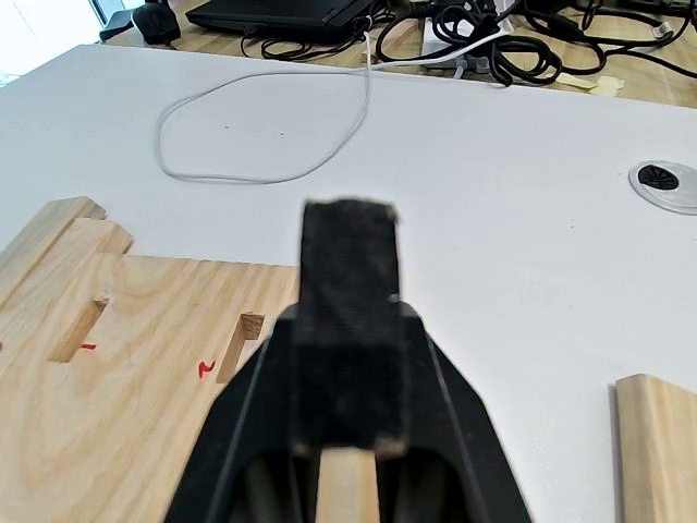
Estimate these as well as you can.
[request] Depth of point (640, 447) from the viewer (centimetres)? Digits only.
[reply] 12.6
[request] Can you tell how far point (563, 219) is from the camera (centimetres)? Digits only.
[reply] 20.5
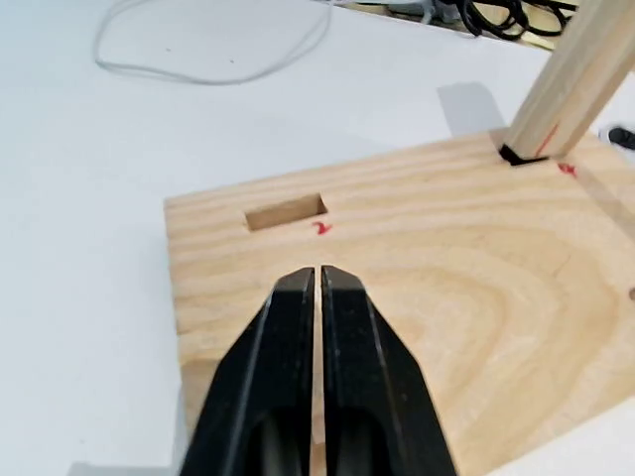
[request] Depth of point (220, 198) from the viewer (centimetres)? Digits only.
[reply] 13.9
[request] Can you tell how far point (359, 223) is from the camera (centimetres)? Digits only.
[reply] 13.4
